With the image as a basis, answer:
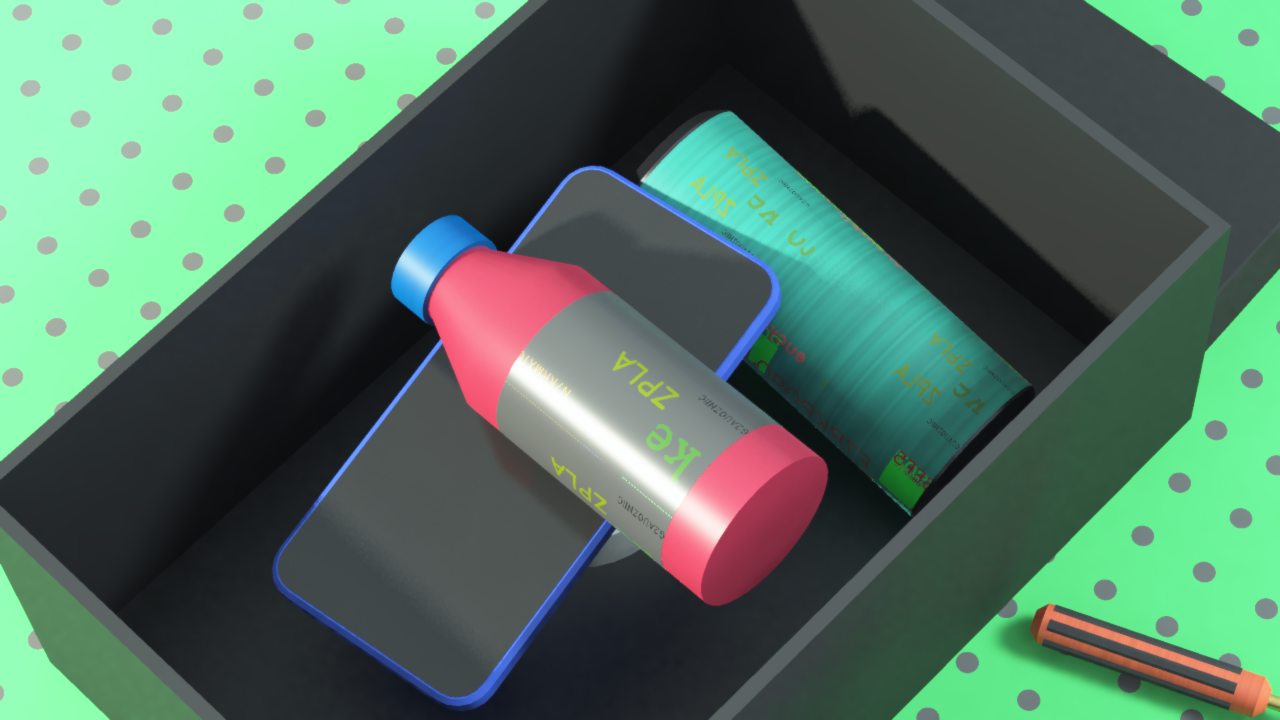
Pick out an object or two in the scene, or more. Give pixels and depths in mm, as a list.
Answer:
- bottle (615, 409): 950 mm
- screwdriver (1152, 660): 1031 mm

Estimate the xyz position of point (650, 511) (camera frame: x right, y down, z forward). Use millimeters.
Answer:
(3, 41, 944)

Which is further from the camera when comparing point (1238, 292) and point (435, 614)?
point (1238, 292)

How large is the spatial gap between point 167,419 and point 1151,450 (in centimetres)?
30.1

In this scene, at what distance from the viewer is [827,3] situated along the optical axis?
3.478ft

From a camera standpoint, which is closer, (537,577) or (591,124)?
(537,577)

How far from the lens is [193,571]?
1.07 m

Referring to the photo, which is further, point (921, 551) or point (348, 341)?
point (348, 341)

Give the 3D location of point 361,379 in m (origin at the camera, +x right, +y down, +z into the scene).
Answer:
(-0.087, 0.006, 1.091)

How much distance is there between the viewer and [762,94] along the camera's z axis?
1141 millimetres

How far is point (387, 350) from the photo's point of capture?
1091 mm

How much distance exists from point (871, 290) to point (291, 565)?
0.618 ft

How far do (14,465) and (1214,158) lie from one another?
0.38 metres

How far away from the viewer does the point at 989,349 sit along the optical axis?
1.03 meters

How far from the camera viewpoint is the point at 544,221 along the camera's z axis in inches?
40.70

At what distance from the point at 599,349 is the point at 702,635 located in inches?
5.17

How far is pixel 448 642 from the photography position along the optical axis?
0.99 metres

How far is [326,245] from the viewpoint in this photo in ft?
3.33
